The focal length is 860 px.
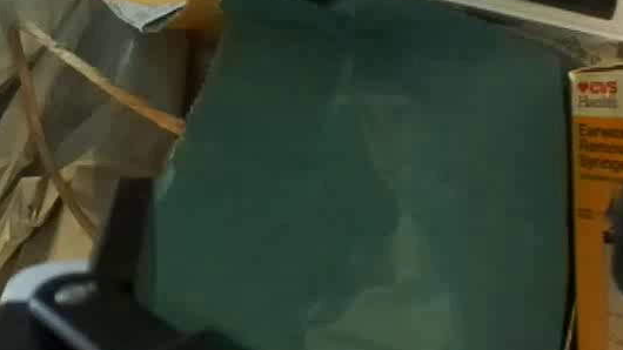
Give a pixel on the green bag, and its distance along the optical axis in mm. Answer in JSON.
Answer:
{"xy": [364, 142], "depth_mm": 334}

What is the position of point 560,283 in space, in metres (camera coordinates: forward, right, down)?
(0.343, 0.093, 0.040)

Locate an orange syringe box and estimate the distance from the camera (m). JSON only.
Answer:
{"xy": [617, 142], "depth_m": 0.331}

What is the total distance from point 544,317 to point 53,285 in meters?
0.259

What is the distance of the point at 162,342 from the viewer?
102 mm

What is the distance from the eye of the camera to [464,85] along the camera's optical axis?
0.340 m

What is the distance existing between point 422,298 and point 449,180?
0.046m

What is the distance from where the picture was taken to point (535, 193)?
1.127 ft

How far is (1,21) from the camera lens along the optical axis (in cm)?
42.4

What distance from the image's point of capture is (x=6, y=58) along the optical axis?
1.400ft

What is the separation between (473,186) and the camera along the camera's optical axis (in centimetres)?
33.9

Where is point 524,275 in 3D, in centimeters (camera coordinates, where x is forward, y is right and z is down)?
(34.2, 8.0, 3.7)

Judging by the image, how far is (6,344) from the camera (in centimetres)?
11.3

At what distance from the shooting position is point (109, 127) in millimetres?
447
